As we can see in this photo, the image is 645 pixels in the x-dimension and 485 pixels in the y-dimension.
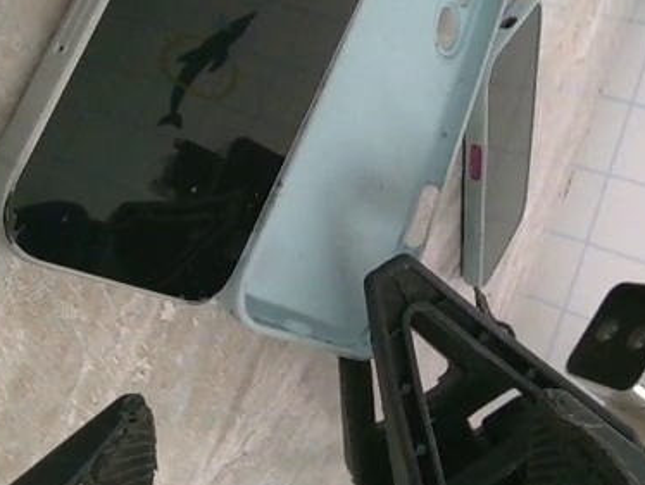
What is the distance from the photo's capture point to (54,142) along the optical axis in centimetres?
11.4

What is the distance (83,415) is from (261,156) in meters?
0.070

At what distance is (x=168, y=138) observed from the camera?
0.441ft

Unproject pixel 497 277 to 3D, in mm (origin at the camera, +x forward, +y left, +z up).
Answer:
(458, -118, -23)

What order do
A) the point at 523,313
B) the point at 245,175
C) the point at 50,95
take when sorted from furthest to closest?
the point at 523,313
the point at 245,175
the point at 50,95

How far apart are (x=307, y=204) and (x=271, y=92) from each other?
0.158ft

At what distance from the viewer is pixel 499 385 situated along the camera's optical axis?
192 mm

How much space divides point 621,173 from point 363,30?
523mm

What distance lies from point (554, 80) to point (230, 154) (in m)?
0.333

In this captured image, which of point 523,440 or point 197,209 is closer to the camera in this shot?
point 197,209

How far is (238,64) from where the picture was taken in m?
0.144

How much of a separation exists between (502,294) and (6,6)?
43.3 cm

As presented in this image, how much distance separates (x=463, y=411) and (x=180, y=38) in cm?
13.3

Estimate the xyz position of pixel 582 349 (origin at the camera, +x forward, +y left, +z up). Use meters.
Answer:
(0.242, -0.093, -0.038)

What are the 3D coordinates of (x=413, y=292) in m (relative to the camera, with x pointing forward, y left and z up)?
(0.182, -0.024, -0.013)

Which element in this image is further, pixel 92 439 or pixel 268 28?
pixel 268 28

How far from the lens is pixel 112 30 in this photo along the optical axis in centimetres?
11.5

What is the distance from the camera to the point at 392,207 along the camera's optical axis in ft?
0.809

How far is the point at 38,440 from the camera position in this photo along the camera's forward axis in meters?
0.143

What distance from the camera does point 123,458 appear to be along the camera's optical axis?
0.085 metres

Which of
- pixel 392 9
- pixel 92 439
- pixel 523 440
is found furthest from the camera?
pixel 392 9

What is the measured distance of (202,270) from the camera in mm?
159

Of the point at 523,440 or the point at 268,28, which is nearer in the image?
the point at 268,28
